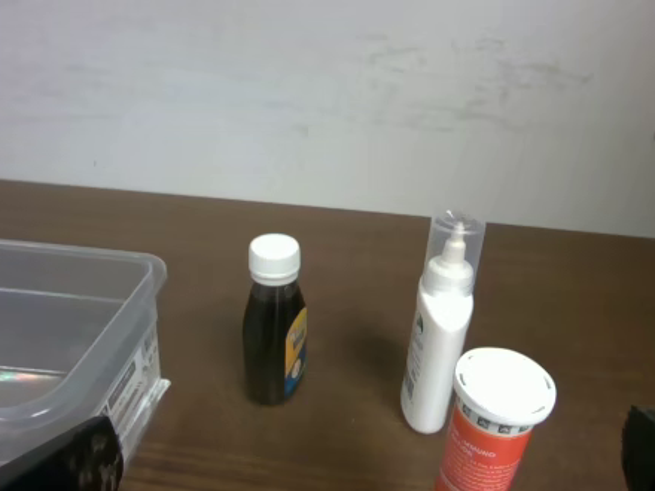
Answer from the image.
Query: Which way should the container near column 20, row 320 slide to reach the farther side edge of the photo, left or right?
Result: right
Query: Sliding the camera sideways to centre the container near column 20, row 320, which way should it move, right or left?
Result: left
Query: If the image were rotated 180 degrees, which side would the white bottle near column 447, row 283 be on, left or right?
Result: left
